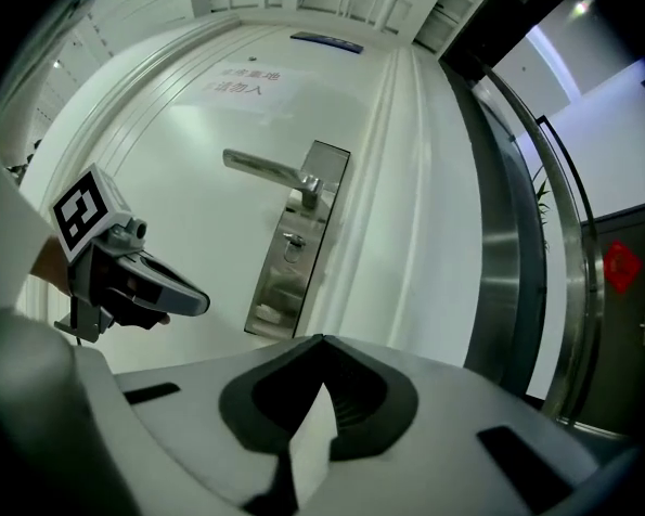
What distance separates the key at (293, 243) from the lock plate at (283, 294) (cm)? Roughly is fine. 7 cm.
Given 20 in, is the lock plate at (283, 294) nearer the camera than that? Yes.
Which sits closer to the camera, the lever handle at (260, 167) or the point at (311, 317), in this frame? The lever handle at (260, 167).
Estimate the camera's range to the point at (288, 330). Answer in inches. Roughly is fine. 8 in.
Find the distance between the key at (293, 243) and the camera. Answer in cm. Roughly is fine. 22 cm.
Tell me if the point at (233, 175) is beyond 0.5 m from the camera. No.
